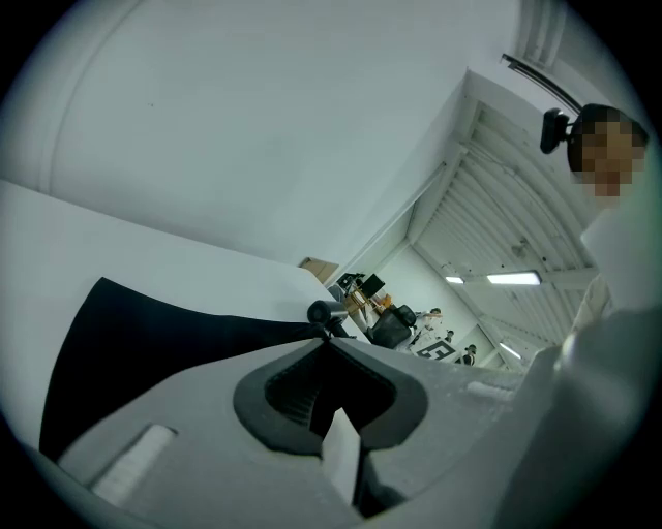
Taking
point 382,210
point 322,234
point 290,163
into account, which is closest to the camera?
point 290,163

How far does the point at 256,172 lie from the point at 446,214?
3.242 metres

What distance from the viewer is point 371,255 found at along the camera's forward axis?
3.274 meters

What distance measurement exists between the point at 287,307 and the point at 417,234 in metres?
4.351

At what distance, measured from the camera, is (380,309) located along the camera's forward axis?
4.083 m

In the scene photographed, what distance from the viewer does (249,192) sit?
0.426 m

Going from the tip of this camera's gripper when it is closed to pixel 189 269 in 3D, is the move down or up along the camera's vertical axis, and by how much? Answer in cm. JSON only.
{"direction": "up", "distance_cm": 3.8}

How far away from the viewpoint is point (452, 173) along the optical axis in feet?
4.923

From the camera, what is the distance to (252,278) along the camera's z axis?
1.266 feet

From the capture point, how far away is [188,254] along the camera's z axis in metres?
0.272

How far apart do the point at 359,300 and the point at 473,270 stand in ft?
9.436

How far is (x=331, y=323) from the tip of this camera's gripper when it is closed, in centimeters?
29.8

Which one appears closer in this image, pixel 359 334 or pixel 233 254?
pixel 233 254

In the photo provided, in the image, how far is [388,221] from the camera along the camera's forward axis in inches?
63.36

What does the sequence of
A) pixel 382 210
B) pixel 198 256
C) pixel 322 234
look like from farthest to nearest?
pixel 382 210 > pixel 322 234 > pixel 198 256

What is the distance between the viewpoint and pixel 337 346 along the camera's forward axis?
96 millimetres

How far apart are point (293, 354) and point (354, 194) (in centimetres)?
86.4

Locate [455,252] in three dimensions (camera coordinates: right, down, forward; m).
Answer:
(2.997, -0.210, 3.064)

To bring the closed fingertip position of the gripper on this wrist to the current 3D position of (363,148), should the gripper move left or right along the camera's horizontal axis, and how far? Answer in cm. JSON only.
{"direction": "right", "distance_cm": 14.6}

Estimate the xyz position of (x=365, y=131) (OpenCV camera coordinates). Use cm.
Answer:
(15.0, -51.7, 50.6)

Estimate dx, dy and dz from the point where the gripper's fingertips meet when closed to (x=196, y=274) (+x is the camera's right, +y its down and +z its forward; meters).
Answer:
(-0.270, -0.028, 0.147)

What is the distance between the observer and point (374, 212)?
3.894 feet

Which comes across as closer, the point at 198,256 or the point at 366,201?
the point at 198,256

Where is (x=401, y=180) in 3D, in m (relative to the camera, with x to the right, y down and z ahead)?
(0.572, -0.629, 1.061)

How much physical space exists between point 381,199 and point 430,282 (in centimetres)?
436.0

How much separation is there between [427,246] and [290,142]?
4793 mm

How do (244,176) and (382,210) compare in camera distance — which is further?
(382,210)
